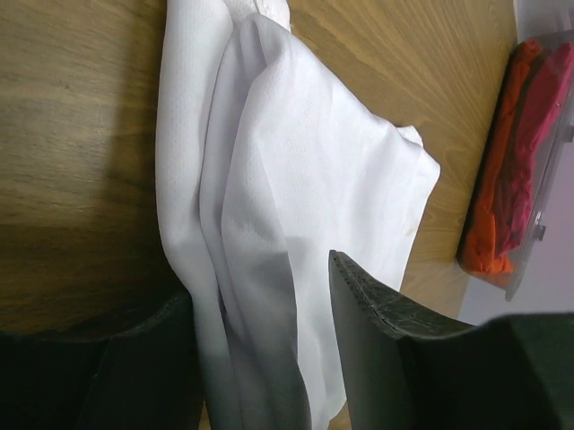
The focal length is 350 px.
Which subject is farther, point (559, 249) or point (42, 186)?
point (559, 249)

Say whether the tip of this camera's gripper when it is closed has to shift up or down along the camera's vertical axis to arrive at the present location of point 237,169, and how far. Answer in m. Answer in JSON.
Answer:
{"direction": "up", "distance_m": 0.032}

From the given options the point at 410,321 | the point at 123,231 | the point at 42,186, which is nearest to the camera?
the point at 410,321

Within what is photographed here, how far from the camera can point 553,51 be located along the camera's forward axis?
495 mm

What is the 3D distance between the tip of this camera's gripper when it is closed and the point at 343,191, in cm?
6.3

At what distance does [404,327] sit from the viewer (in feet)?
0.225

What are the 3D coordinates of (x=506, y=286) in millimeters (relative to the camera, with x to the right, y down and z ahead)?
(358, 109, 574)

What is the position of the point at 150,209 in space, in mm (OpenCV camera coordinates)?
(-48, -4, 122)

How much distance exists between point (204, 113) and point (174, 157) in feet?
0.059

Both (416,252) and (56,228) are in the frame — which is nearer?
(56,228)

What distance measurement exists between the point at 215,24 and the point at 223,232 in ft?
0.220

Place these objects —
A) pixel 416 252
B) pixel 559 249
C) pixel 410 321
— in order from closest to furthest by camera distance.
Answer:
pixel 410 321
pixel 416 252
pixel 559 249

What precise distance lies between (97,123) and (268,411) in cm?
10.7

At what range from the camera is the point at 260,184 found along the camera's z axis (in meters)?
0.113

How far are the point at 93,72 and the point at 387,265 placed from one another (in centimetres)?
23.7

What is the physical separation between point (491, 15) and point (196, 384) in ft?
1.594

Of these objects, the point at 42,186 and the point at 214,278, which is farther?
the point at 214,278

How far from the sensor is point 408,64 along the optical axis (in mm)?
258

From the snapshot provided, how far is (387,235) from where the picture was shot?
256mm

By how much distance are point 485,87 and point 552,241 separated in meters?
0.426

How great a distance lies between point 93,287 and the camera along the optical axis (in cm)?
11.2

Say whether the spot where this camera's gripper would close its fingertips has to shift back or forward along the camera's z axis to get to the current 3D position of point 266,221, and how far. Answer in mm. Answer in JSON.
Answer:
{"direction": "back", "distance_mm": 36}

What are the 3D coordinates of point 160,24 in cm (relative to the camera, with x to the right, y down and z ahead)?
(-4.0, -6.2, 10.9)

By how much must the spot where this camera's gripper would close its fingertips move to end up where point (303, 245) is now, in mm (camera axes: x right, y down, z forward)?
(12, -4, 14)

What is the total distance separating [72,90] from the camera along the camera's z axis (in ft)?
0.310

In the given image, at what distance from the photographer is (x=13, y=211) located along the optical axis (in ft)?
0.298

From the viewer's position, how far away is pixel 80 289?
4.29 inches
